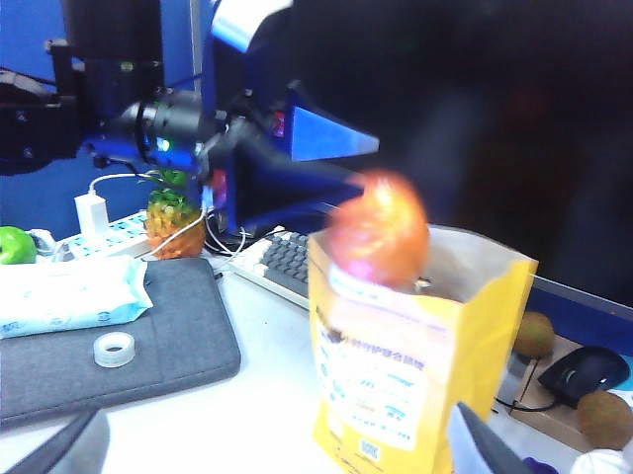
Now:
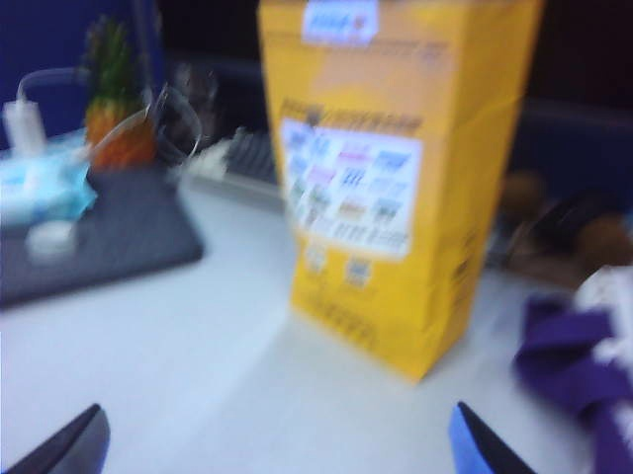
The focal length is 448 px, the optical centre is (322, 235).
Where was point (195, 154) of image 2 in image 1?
[239, 248]
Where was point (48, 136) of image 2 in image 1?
[110, 222]
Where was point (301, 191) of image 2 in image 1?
[325, 373]
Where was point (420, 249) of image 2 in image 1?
[421, 451]
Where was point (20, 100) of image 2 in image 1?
[90, 195]
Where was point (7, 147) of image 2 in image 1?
[76, 233]
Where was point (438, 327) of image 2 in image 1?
out of view
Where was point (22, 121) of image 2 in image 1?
[90, 212]
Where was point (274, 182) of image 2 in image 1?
[307, 292]
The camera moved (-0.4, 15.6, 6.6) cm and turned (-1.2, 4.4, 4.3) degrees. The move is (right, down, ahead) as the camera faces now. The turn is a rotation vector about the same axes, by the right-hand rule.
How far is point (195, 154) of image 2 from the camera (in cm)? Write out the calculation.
Same point in image 1: (239, 248)
Lens distortion: small
With the camera's turn undone = (239, 248) rotated by (1.2, -4.4, -4.3) degrees = (204, 246)
Shift in y = 246 - 154 = 92 px
Pixels from centre = 246 - 235 = 11 px
Depth = (focal length · move down - pixels from centre · move ahead) / shift = (448 · 15.6 - 11 · 6.6) / 92 = (6988.8 - 72.6) / 92 = 6916.2 / 92 = 75.2 cm
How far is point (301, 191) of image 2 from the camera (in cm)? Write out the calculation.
Same point in image 1: (325, 373)
Lens distortion: small
With the camera's turn undone = (325, 373) rotated by (1.2, -4.4, -4.3) degrees = (301, 364)
Shift in y = 364 - 191 = 173 px
Pixels from centre = 364 - 235 = 129 px
Depth = (focal length · move down - pixels from centre · move ahead) / shift = (448 · 15.6 - 129 · 6.6) / 173 = (6988.8 - 851.4) / 173 = 6137.4 / 173 = 35.5 cm
